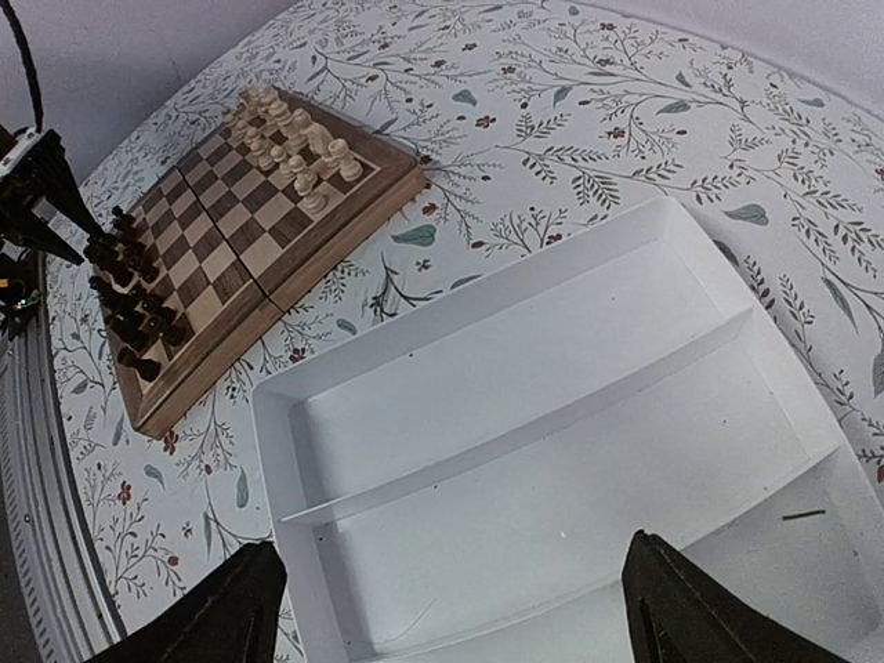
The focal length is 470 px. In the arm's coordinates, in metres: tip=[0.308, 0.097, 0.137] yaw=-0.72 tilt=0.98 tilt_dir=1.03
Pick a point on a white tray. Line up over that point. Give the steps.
White tray: pixel (467, 462)
Where the gripper would land: (520, 566)
Offset right in the image ≈ -0.022 m
Offset up in the image ≈ 0.052 m
Image right, in the arm's axes = (cos(yaw), sin(yaw)) = (cos(-0.72), sin(-0.72)) = (0.752, -0.659)
Image up, in the arm's axes = (-sin(yaw), cos(yaw)) = (0.659, 0.752)
Move = offset right × image right + offset up × image up = -0.022 × (0.752, -0.659) + 0.052 × (0.659, 0.752) = (0.018, 0.054) m
Target = tip + move = (0.308, 0.097) + (0.018, 0.054) = (0.326, 0.151) m
Length of the move = √(0.018² + 0.054²) = 0.057 m
Lined up before the move (within 0.02 m)? 0.057 ≥ 0.02, so no
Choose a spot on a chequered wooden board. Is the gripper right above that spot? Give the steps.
Chequered wooden board: pixel (238, 249)
Where the gripper would land: (520, 566)
Offset right in the image ≈ -0.191 m
Offset up in the image ≈ 0.217 m
Image right, in the arm's axes = (cos(yaw), sin(yaw)) = (cos(-0.72), sin(-0.72)) = (0.752, -0.659)
Image up, in the arm's axes = (-sin(yaw), cos(yaw)) = (0.659, 0.752)
Move = offset right × image right + offset up × image up = -0.191 × (0.752, -0.659) + 0.217 × (0.659, 0.752) = (-0.001, 0.289) m
Target = tip + move = (0.308, 0.097) + (-0.001, 0.289) = (0.307, 0.386) m
Length of the move = √((-0.001)² + 0.289²) = 0.289 m
Lined up (within 0.02 m)? 0.289 ≥ 0.02, so no
